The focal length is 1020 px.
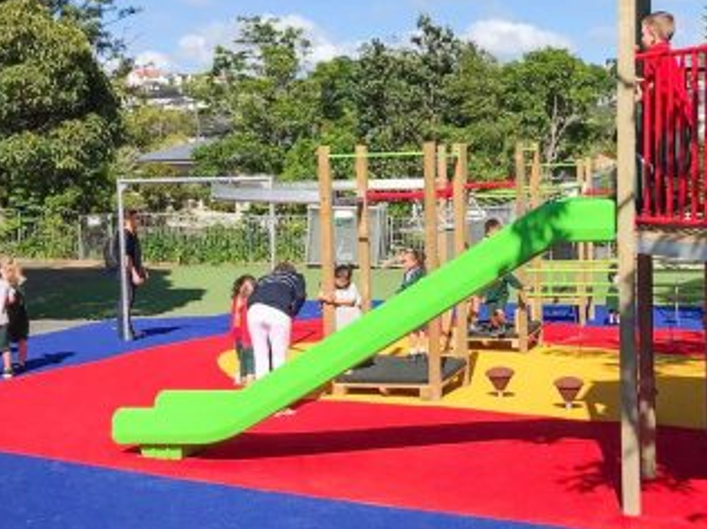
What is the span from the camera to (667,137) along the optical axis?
728 centimetres

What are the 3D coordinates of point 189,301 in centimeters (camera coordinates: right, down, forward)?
(-389, 88, 2516)

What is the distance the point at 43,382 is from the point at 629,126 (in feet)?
31.6

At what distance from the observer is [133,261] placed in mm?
18558

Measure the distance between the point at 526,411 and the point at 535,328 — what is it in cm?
548

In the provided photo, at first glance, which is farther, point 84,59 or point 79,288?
point 79,288

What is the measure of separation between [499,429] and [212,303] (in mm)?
15007

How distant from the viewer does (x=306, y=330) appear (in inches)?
726

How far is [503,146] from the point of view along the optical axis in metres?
47.4

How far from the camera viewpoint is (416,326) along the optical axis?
28.7 ft

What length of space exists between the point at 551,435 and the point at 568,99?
148ft

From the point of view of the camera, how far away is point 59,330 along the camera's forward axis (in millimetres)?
19777

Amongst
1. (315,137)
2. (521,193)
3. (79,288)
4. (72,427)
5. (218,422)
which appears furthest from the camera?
(315,137)

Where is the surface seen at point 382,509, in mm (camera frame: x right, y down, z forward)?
(233, 1892, 7911)

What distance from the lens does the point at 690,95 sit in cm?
710

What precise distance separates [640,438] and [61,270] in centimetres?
2766

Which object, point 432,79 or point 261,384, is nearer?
point 261,384

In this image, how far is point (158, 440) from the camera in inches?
387

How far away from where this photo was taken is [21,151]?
61.8ft

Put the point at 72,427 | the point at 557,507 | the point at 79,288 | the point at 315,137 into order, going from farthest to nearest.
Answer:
the point at 315,137 → the point at 79,288 → the point at 72,427 → the point at 557,507

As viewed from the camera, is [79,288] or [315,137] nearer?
[79,288]

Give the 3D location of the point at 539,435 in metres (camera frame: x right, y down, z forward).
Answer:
(1.87, 1.72, 10.10)

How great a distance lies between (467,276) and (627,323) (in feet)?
5.64
